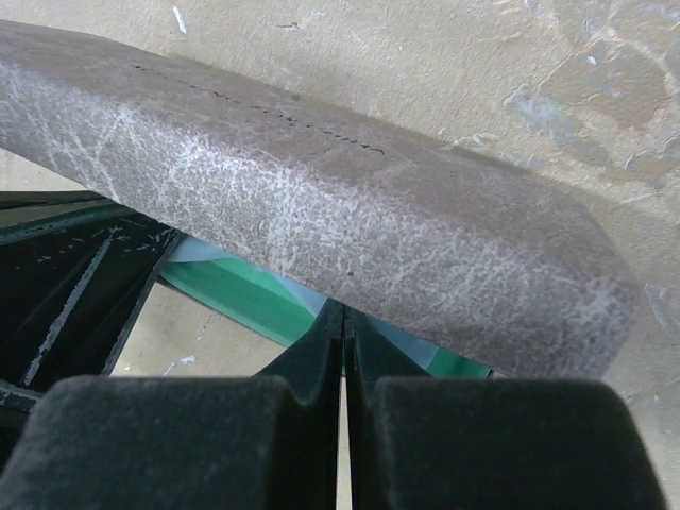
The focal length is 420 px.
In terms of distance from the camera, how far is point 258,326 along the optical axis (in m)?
0.156

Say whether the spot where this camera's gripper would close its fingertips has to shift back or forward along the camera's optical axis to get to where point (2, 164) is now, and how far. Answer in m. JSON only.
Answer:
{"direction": "forward", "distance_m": 0.051}

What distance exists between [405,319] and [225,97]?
0.066 m

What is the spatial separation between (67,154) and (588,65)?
0.414ft

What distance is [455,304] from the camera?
5.6cm

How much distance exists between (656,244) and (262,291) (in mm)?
131

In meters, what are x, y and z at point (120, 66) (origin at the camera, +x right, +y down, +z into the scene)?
(-0.051, -0.043, 0.092)

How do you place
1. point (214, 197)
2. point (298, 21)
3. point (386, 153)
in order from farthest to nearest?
point (298, 21)
point (386, 153)
point (214, 197)

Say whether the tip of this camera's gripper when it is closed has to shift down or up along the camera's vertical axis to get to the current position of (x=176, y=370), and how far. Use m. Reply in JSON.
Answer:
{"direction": "down", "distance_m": 0.037}

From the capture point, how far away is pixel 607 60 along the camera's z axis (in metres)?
0.110

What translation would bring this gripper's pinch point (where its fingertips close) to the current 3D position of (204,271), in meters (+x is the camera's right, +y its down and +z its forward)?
(-0.056, -0.012, 0.017)

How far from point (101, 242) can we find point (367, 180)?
10.5cm

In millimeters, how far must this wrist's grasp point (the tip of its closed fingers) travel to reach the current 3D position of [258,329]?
34

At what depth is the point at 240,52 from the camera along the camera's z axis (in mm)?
144

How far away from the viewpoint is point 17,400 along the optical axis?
107 millimetres

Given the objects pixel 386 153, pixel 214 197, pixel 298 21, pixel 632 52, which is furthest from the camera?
pixel 298 21

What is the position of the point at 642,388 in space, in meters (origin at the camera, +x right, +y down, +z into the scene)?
(0.093, 0.040, 0.130)

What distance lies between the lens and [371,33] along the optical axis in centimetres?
12.8

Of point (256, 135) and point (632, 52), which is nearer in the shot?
point (256, 135)

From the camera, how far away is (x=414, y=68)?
127mm

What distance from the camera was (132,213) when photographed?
136mm

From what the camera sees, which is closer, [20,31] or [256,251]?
[256,251]

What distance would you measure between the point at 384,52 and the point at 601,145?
6.9cm

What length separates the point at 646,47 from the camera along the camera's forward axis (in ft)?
0.351

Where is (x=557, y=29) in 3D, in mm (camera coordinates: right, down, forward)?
(57, -63, 112)

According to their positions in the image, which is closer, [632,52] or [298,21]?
[632,52]

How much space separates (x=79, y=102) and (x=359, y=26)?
91mm
